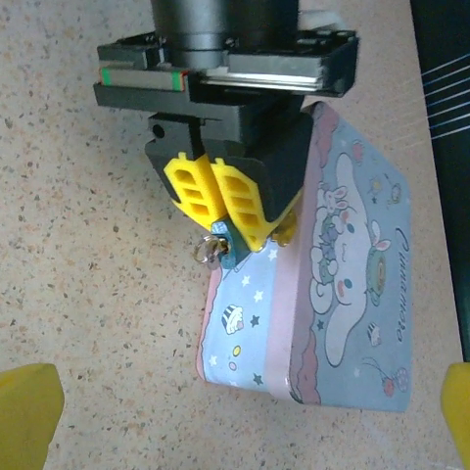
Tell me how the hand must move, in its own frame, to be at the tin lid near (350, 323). right by 0.059 meters, down by 0.068 meters, forward by 0.108 meters
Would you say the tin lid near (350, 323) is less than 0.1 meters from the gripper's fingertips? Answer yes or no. no
